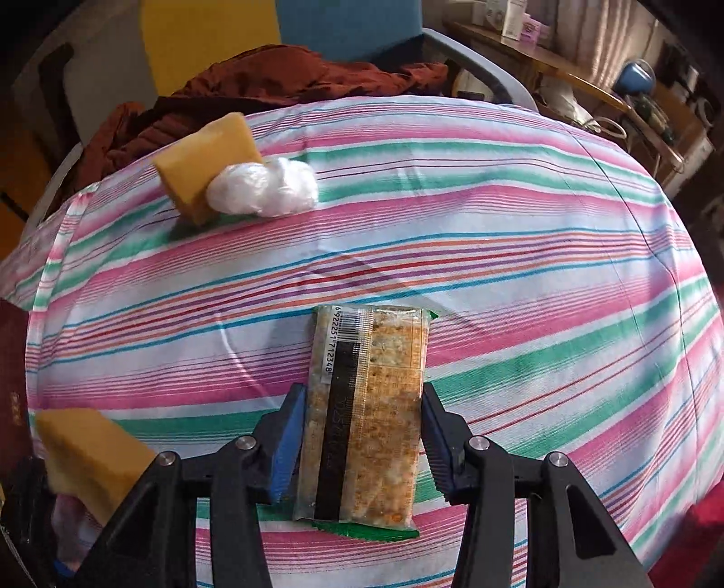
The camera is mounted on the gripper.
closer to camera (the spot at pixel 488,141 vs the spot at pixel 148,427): The spot at pixel 148,427
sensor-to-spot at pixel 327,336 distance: 12.1 centimeters
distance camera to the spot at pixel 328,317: 12.5 centimeters
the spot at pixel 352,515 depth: 9.0 centimeters
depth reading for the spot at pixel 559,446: 11.1 centimeters
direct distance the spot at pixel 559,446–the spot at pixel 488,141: 24.7 centimeters
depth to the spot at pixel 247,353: 13.5 centimeters
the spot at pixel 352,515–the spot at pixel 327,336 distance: 7.7 centimeters
